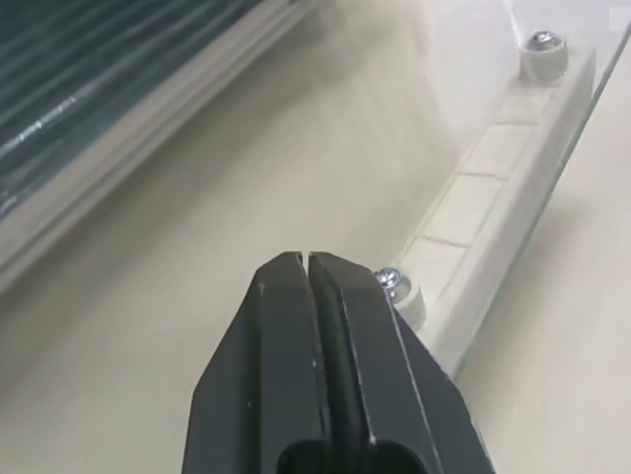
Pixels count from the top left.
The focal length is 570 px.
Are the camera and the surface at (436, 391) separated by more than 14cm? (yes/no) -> No.
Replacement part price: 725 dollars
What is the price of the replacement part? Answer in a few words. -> 725 dollars
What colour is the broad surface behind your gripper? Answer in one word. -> Cream
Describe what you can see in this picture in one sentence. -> My dark, closed gripper fingers point towards a cream-coloured surface with a long pale bar that has two screws in it, and a dark, ribbed or streaked area shows at the upper left.
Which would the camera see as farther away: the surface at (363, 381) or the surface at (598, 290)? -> surface at (598, 290)
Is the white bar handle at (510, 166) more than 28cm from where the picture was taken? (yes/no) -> No.
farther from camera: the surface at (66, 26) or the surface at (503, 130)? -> surface at (66, 26)
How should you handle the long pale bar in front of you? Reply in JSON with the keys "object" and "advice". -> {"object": "long pale bar with two screws", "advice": "Open the fingers before approaching, line them up with the bar's sides, avoid knocking the screw heads, and grip gently."}
